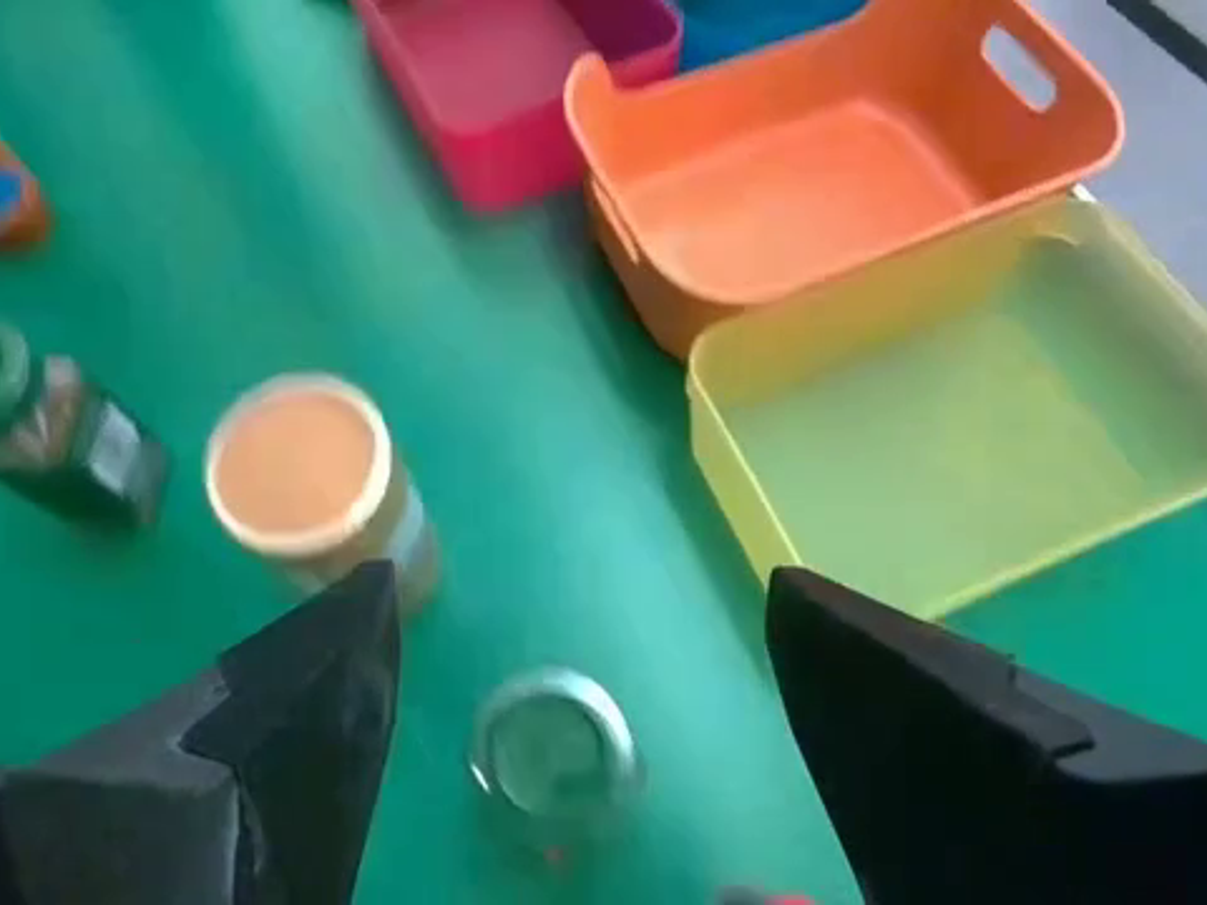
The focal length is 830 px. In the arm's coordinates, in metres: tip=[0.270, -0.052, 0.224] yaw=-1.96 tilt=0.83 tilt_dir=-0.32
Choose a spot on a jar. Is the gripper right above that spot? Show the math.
Jar: at (554, 740)
Where the gripper would land: (586, 734)
Error right in the image ≈ -0.008 m
Error up in the image ≈ -0.001 m
Image right, in the arm's axes = (cos(yaw), sin(yaw)) = (cos(-1.96), sin(-1.96)) = (-0.379, -0.925)
Image up, in the arm's axes = (-sin(yaw), cos(yaw)) = (0.925, -0.379)
Move = error right * image right + error up * image up = -0.008 * (-0.379, -0.925) + (-0.001) * (0.925, -0.379) = (0.002, 0.008) m
Goal = tip + move = (0.270, -0.052) + (0.002, 0.008) = (0.272, -0.044) m
Distance to move = sqrt(0.002^2 + 0.008^2) = 0.008 m
Lined up (within 0.02 m)? 0.008 < 0.02, so yes
